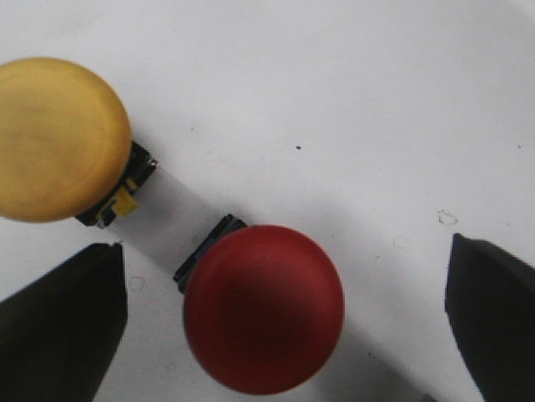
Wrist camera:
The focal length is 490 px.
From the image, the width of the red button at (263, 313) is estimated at 4 centimetres.
